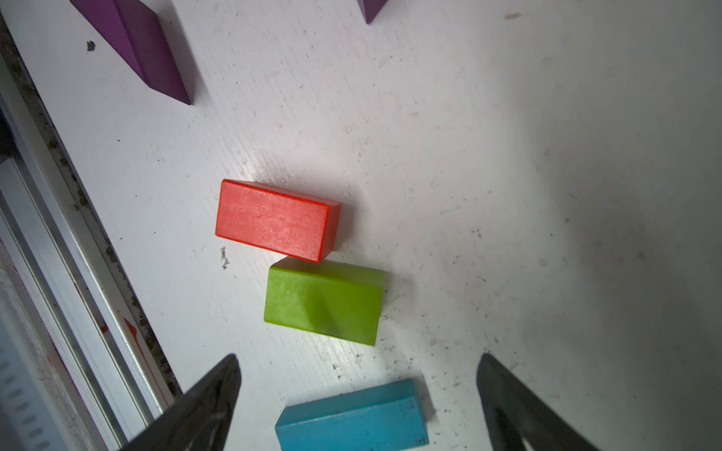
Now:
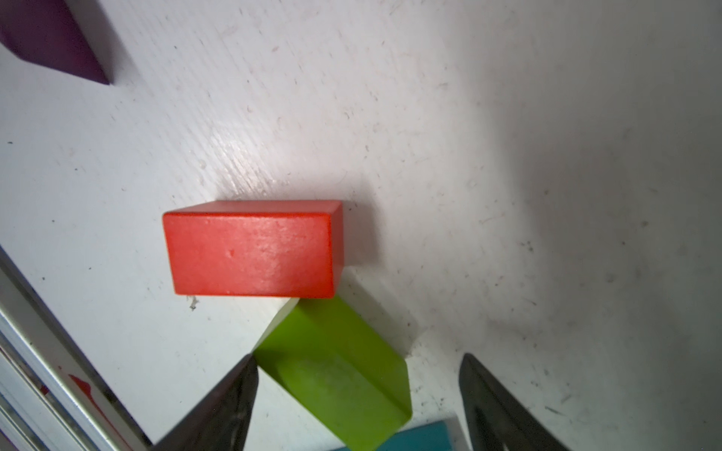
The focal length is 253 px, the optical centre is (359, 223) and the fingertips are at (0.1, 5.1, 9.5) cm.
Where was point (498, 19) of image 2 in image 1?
[452, 72]
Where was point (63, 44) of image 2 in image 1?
[168, 79]
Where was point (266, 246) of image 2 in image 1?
[283, 216]
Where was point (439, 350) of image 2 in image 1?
[409, 314]
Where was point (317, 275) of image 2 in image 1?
[313, 244]
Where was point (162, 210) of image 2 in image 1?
[214, 188]
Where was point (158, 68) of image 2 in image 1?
[223, 96]
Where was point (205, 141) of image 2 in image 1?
[248, 145]
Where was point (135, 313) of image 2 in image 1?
[181, 268]
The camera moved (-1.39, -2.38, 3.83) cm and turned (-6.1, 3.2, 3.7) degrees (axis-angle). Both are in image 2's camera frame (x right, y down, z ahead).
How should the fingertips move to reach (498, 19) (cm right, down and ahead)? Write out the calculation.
In image 1: (452, 72)
Lens distortion: small
Corrected for the turn = (452, 72) rotated by (6.1, -3.2, -3.7) degrees = (431, 30)
Disparity in x = 431 - 498 = -67 px
Pixels from centre = 431 - 359 = 72 px
Depth = (focal length · move right - pixels from centre · move ahead) / disparity = (253 · (-1.39) - 72 · 3.83) / (-67) = (-351.67 - 275.76) / (-67) = -627.43 / (-67) = 9.4 cm
Right of the camera ≈ 5.2 cm
Down from the camera ≈ -7.1 cm
From the fingertips = (right, down, depth) - fingertips = (5.2, -7.1, 9.4) - (0.1, 5.1, 9.5) = (5.1, -12.2, -0.1) cm
Would closing now pinch that exact spot? no
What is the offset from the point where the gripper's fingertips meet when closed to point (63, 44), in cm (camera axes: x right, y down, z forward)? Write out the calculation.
In image 1: (168, 79)
Lens distortion: small
Corrected for the turn = (168, 79) rotated by (6.1, -3.2, -3.7) degrees = (119, 48)
Disparity in x = 119 - 63 = 56 px
Pixels from centre = 119 - 359 = -240 px
Depth = (focal length · move right - pixels from centre · move ahead) / disparity = (253 · (-1.39) - (-240) · 3.83) / 56 = (-351.67 - (-919.2)) / 56 = 567.53 / 56 = 10.1 cm
Right of the camera ≈ -11.8 cm
Down from the camera ≈ -6.7 cm
From the fingertips = (right, down, depth) - fingertips = (-11.8, -6.7, 10.1) - (0.1, 5.1, 9.5) = (-11.9, -11.8, 0.6) cm
Would closing now pinch that exact spot? no
